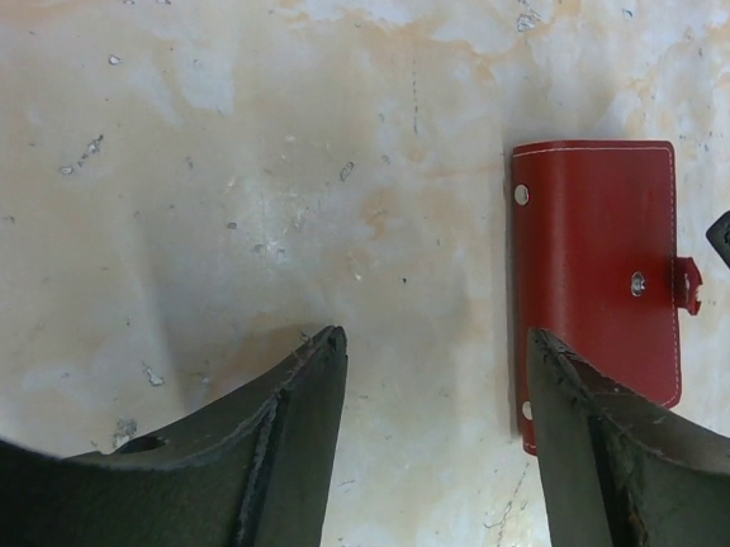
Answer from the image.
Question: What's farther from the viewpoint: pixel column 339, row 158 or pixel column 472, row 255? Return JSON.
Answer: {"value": "pixel column 472, row 255"}

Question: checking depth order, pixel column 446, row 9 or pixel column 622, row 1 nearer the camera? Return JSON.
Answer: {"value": "pixel column 446, row 9"}

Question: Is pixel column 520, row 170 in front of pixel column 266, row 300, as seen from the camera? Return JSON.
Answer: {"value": false}

